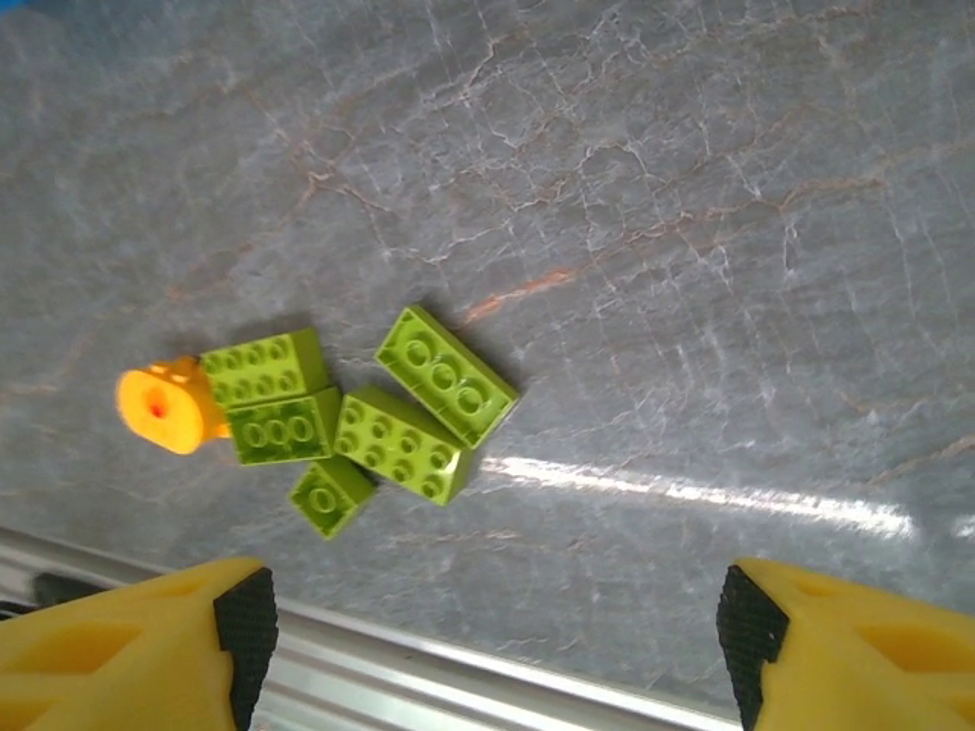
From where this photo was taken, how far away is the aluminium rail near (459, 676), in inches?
Roughly 12.7 in from the viewpoint.
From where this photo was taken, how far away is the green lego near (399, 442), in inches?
Roughly 10.7 in from the viewpoint.
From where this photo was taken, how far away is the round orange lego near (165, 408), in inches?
Roughly 12.5 in from the viewpoint.
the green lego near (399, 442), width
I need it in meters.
I'd put it at 0.037 m.
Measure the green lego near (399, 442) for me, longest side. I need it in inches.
Looks like 2.6 in.
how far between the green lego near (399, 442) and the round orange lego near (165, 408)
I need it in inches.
The distance is about 5.6 in.
